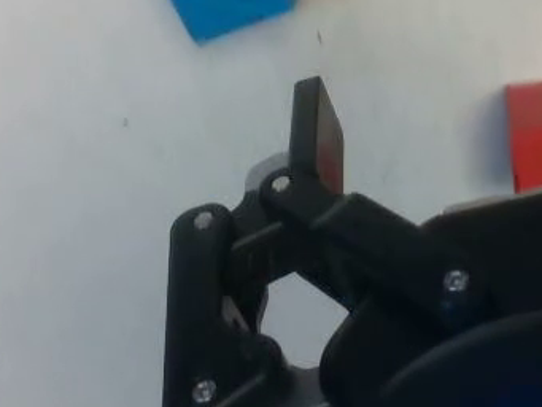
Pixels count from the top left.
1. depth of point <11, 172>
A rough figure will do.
About 54 cm from the camera.
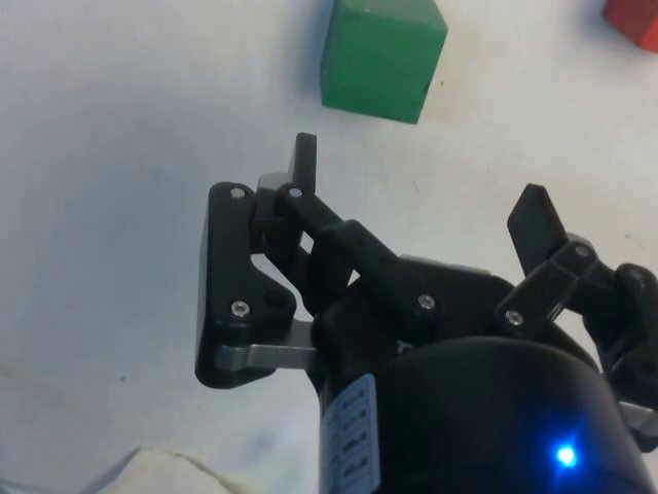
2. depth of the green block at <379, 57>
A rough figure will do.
About 30 cm from the camera.
